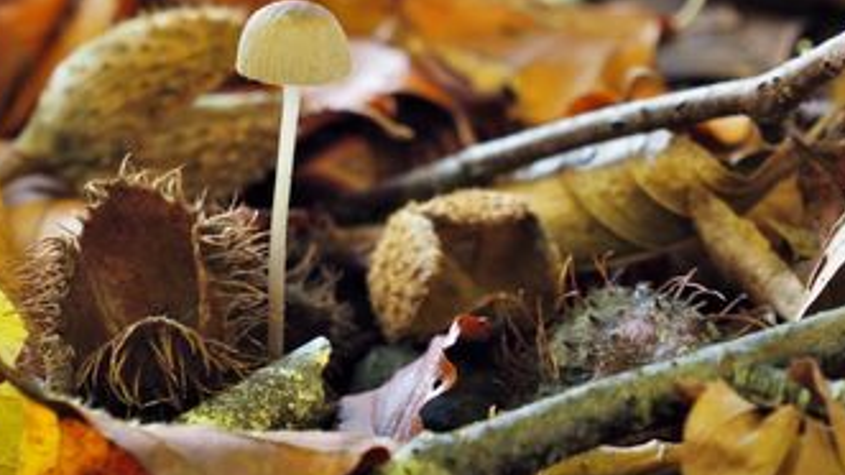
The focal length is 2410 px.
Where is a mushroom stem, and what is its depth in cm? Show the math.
Position in the image: (282, 218)
Endpoints: (274, 356), (289, 85)
Size in pixels = √((289 - 274)² + (356 - 85)²) = 271 px
Actual size ≈ 2.3 cm
Depth = focal length · actual size / size in pixels = 2410 · 2.3 / 271 = 20.5 cm
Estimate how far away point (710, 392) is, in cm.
18.5
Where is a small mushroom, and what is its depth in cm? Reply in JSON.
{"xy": [292, 67], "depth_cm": 20.0}
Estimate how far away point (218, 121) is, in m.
0.26
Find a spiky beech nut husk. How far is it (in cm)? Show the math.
Position in the image: (146, 300)
Endpoints: (24, 366), (261, 233)
Size in pixels = √((261 - 24)² + (366 - 233)²) = 272 px
Actual size ≈ 2.3 cm
Depth = focal length · actual size / size in pixels = 2410 · 2.3 / 272 = 20.4 cm
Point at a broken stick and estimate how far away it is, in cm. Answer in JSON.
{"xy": [624, 123], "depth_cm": 22.8}
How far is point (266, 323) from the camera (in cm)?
21.3
